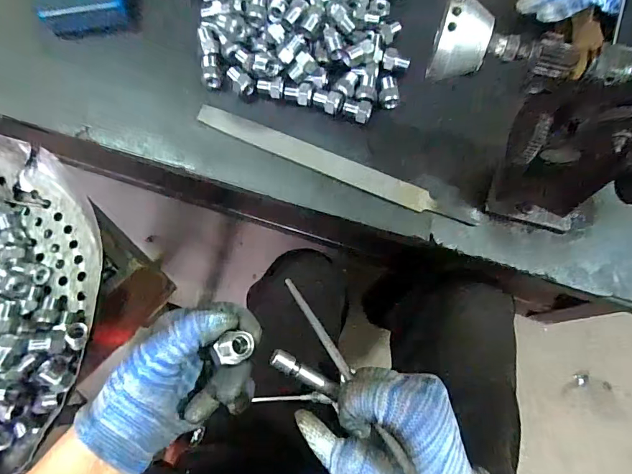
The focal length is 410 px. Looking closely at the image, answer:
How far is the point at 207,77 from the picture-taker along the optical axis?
42.9cm

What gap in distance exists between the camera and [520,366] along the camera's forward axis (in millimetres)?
971

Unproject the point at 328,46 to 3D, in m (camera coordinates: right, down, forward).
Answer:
(0.013, -0.197, 0.423)

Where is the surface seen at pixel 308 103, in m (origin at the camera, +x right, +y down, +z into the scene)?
(-0.008, -0.139, 0.423)

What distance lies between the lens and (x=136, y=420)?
0.258m

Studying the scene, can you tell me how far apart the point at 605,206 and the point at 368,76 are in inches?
10.64

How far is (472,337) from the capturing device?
1.668ft

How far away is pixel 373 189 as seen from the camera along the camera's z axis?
411mm

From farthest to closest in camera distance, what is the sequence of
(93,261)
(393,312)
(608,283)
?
(393,312) > (93,261) > (608,283)

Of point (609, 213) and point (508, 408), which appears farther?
point (508, 408)

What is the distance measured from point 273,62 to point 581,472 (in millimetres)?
1020

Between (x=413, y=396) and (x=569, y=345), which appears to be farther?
(x=569, y=345)

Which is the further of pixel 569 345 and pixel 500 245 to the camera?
pixel 569 345

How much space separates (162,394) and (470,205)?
0.323 meters

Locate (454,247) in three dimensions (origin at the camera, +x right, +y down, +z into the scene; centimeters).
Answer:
(13.6, 1.0, 40.0)

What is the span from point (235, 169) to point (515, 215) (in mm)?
284

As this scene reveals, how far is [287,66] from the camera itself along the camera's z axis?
42.1 cm

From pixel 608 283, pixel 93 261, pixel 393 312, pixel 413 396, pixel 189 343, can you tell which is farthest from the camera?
pixel 393 312

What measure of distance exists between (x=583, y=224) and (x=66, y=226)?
0.543 meters

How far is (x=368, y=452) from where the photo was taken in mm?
225

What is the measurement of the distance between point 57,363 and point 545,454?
98.6 centimetres

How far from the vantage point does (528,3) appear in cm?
44.5

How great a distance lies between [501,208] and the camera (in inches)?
15.79
